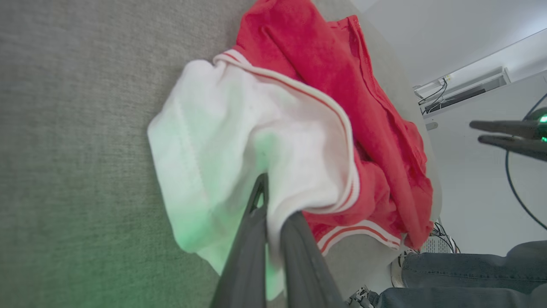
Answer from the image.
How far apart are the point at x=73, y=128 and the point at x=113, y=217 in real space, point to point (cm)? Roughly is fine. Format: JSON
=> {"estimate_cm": 4}
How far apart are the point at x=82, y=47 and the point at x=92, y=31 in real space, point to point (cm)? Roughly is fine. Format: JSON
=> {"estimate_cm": 1}
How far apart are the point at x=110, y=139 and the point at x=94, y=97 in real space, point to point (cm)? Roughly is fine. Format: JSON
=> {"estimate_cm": 2}
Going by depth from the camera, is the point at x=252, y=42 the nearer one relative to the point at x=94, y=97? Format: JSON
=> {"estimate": false}
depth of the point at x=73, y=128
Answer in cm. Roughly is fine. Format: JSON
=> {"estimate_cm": 9}
